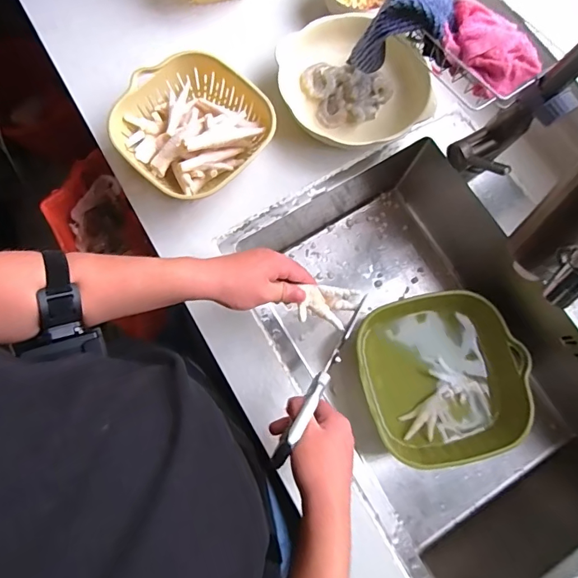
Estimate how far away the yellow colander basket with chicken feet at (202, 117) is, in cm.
63.2
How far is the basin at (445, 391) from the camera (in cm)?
70.4
